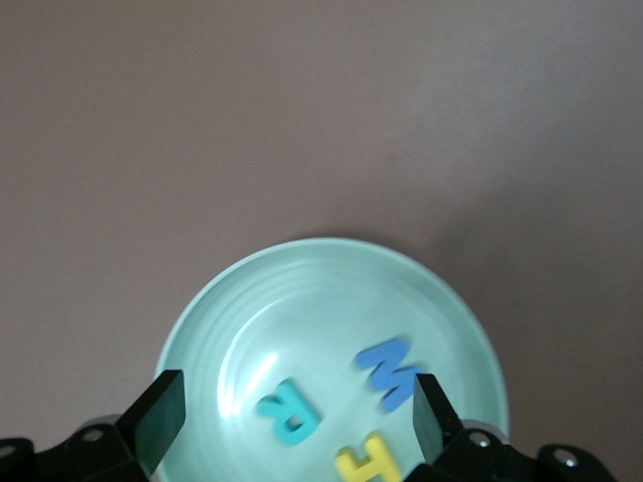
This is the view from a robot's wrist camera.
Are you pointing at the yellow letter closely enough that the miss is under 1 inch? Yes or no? No
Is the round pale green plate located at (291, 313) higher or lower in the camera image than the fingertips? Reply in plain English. In the camera image, the round pale green plate located at (291, 313) appears higher than the fingertips.
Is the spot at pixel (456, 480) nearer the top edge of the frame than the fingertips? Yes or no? No.
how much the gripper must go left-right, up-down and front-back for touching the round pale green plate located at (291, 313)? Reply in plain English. Approximately 0.4 inches to the left, 0.5 inches up and 3.3 inches forward.
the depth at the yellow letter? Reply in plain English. The depth is 9.0 inches.
